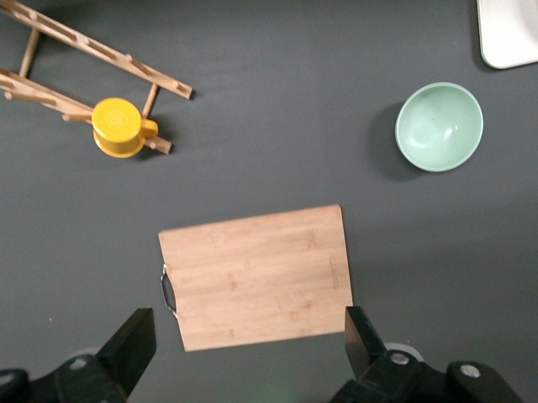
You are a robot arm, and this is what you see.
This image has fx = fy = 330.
Query: how far ahead along the gripper direction is the wooden cutting board near (261, 279)
Roughly is fine. Say it as you would aloud.
Result: Forty-two centimetres.
